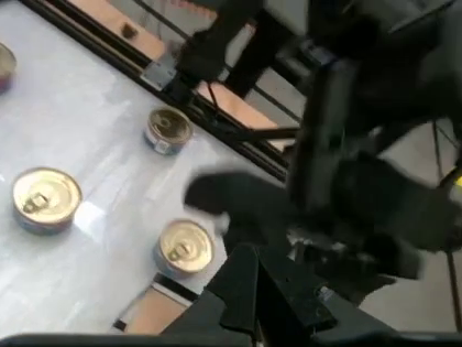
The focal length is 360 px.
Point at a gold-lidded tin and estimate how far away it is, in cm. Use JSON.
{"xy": [167, 130], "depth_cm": 65.4}
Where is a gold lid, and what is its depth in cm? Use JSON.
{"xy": [45, 188], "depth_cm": 47.5}
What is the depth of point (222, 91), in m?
0.851
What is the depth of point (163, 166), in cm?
65.1
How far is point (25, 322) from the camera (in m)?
0.424
